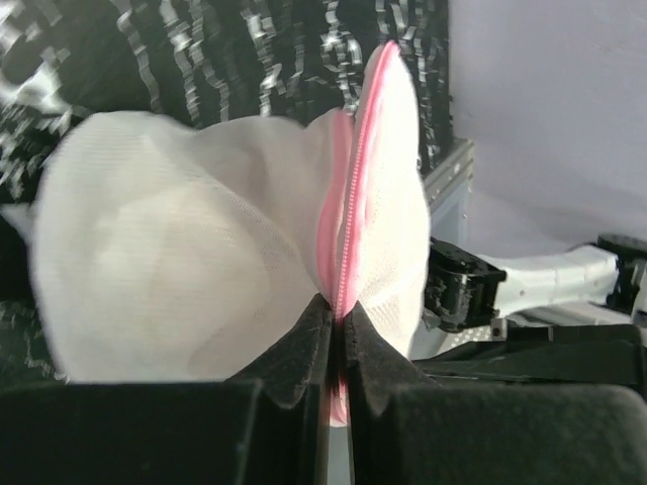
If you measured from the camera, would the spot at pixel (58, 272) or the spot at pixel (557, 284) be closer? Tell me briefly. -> Should be the spot at pixel (58, 272).
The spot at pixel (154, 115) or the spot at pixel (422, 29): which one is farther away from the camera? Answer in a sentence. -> I'd go with the spot at pixel (422, 29).
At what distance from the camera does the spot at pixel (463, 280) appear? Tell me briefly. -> About 44.4 centimetres.
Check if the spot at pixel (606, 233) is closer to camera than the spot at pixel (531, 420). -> No
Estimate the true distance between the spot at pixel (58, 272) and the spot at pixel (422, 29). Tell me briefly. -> Roughly 45.9 centimetres in a straight line.
